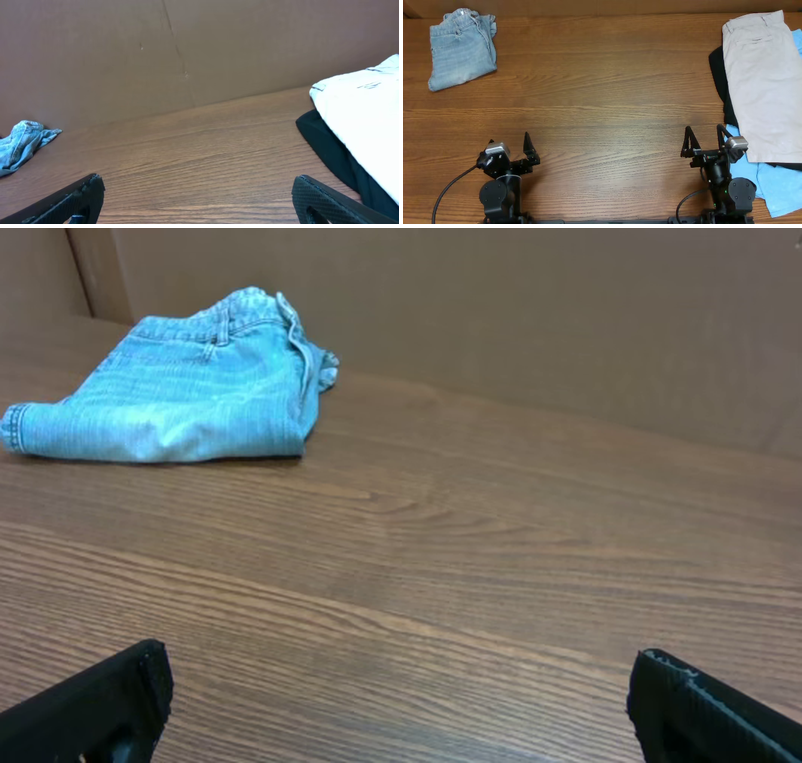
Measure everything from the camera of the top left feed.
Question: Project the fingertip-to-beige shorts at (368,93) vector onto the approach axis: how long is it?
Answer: 298 mm

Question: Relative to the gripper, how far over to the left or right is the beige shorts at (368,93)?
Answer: Right by 328 mm

